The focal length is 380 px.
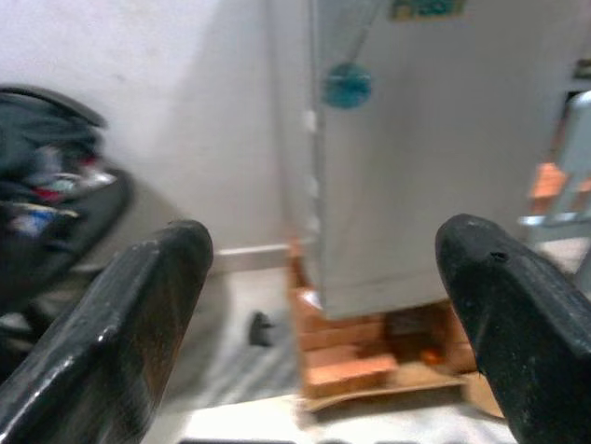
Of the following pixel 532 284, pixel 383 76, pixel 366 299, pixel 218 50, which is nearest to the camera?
pixel 532 284

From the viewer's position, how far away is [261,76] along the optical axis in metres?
0.992

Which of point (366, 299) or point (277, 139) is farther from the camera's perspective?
point (277, 139)

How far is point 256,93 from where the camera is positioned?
101.2 cm

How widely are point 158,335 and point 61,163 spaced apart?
3.015ft

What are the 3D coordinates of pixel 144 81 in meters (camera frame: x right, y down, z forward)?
(-0.378, -0.352, 0.959)

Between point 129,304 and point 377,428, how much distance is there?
913 mm

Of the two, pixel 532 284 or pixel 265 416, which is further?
pixel 265 416

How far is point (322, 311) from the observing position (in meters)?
0.815

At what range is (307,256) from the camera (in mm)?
897

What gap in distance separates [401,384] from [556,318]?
908 millimetres

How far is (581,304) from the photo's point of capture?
0.061m

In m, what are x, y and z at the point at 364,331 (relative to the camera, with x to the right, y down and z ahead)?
(0.167, 0.267, 0.929)

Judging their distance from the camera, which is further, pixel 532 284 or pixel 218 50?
pixel 218 50

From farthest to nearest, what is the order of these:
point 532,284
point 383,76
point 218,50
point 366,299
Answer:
point 218,50, point 366,299, point 383,76, point 532,284

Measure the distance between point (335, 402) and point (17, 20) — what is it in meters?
1.130

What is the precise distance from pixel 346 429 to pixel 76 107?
0.949m

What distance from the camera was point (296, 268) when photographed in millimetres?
1061

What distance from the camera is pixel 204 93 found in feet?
3.256

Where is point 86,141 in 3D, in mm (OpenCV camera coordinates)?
(-475, -183, 869)

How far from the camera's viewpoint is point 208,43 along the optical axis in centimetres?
93.5

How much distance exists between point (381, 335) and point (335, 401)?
7.82 inches

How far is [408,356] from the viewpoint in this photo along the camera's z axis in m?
0.970
